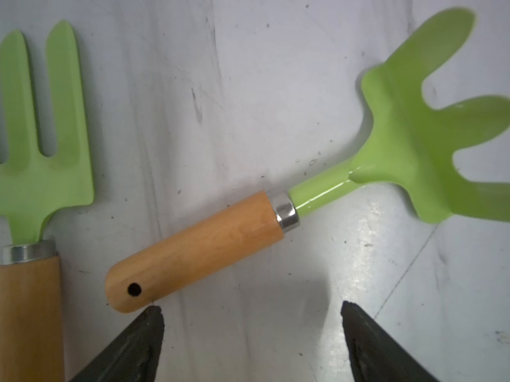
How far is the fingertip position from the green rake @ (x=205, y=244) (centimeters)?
That's about 4 cm.
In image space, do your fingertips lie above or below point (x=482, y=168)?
In the 2D image, the fingertips are below point (x=482, y=168).
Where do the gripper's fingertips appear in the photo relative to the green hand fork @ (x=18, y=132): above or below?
In the photo, the gripper's fingertips are below the green hand fork @ (x=18, y=132).
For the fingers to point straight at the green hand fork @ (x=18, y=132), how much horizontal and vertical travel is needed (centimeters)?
The offset is 11 cm to the left and 7 cm up.
